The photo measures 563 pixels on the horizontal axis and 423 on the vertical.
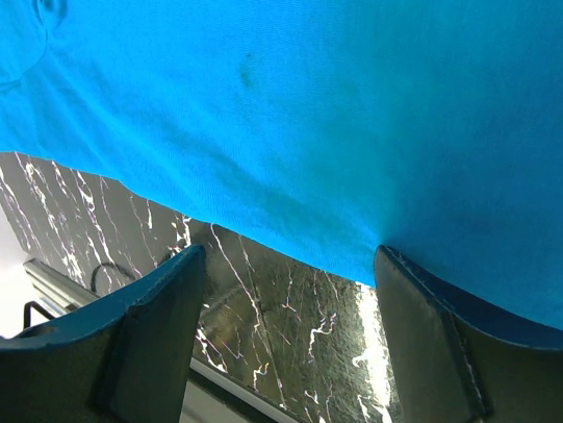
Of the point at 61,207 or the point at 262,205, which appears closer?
the point at 262,205

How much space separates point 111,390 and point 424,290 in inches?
2.79

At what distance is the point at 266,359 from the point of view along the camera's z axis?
258 mm

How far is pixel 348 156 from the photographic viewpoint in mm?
146

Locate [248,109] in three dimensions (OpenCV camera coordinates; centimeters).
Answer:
(-1.4, -4.2, 16.9)

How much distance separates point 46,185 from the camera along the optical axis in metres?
0.430

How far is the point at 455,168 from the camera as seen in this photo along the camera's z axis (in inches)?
4.74

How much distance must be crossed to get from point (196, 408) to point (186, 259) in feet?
1.045

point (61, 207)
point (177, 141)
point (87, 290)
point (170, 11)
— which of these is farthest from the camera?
point (87, 290)

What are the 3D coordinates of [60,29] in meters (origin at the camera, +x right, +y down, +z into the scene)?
(-0.134, -0.111, 0.247)

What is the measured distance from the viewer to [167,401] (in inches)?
4.17

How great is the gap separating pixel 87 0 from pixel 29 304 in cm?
45.2

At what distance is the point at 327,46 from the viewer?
13.3cm

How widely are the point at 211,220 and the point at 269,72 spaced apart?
0.088 meters

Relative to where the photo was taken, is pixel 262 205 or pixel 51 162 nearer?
pixel 262 205

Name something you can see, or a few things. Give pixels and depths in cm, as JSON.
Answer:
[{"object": "blue cloth", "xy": [300, 94], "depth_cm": 14.9}]

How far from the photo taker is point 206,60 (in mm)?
175

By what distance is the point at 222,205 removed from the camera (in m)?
0.201
